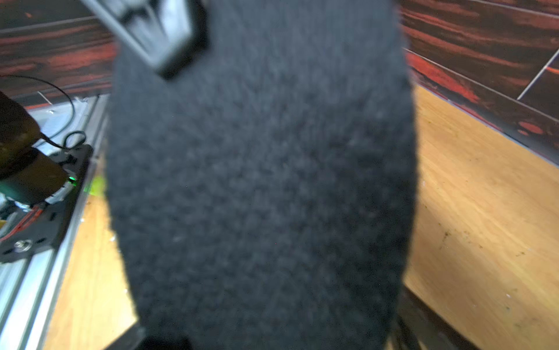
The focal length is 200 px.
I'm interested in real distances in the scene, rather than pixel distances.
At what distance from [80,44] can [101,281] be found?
1.721ft

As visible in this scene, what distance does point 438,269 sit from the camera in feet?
0.738

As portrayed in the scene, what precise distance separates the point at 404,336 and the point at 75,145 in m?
0.542

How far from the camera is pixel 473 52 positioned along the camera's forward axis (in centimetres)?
38.0

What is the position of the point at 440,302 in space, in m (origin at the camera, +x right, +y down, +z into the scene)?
(0.166, 0.126, 0.205)

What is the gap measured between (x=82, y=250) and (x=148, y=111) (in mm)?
340

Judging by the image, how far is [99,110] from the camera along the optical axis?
480 millimetres

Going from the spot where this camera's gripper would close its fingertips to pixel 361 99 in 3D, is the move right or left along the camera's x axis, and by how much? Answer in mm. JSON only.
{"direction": "right", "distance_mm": 19}

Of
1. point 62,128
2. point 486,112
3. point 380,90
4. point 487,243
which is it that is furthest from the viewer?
point 62,128

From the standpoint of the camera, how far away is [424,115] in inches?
15.78

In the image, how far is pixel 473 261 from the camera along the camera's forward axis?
0.228 m

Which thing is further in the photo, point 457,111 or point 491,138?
point 457,111

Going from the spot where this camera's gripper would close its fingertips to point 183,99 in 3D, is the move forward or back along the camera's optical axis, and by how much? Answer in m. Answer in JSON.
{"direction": "back", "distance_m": 0.046}

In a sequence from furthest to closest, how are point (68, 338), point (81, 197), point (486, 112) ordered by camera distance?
point (486, 112) > point (81, 197) > point (68, 338)

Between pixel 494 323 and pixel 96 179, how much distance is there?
0.572 m

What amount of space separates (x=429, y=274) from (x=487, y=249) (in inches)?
3.31

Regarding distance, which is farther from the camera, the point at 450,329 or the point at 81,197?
the point at 81,197

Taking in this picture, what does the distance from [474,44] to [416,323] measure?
1.733 ft

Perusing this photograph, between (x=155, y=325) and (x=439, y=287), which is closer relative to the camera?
(x=155, y=325)

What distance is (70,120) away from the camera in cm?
45.9

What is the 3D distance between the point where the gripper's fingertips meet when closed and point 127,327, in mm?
225

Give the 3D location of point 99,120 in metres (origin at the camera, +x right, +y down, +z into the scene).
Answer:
(-0.425, -0.115, 0.454)

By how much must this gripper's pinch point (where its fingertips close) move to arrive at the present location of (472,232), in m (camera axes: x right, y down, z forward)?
(0.244, 0.020, 0.155)

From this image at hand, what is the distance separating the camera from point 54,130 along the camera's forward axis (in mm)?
435

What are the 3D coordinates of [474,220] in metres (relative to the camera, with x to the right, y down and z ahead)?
(0.257, 0.058, 0.260)

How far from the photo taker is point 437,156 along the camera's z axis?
33.5 centimetres

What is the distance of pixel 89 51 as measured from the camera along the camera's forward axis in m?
0.471
